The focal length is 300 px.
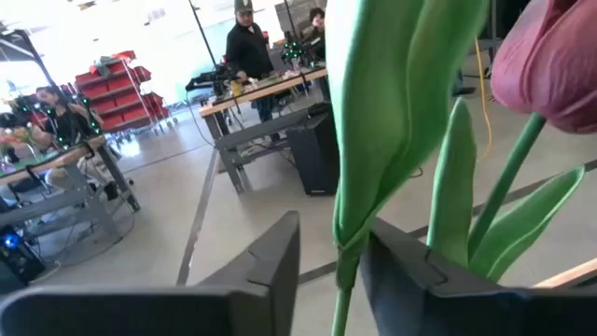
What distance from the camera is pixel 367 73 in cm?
6.5

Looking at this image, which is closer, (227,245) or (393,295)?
(393,295)

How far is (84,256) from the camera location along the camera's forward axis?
2499mm

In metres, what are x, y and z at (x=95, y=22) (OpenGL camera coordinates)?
(-2.798, 2.012, -4.063)

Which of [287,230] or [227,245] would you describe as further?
[227,245]

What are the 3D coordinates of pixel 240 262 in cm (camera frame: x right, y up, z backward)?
(-1.4, -2.1, -6.7)

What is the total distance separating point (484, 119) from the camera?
2650 millimetres

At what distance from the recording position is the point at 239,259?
6.9cm

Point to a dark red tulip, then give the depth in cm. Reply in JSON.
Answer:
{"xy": [550, 65], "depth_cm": 8.1}

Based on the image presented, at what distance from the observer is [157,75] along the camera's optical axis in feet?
14.631

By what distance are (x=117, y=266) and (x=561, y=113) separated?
2.694 m

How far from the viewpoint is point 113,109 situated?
15.085ft

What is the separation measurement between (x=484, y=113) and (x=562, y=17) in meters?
2.928

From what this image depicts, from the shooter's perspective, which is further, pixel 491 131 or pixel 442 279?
pixel 491 131

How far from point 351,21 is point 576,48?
6.3 cm

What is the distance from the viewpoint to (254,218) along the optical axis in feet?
7.513

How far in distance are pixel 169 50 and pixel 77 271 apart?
3205mm

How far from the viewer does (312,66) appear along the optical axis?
266.5cm
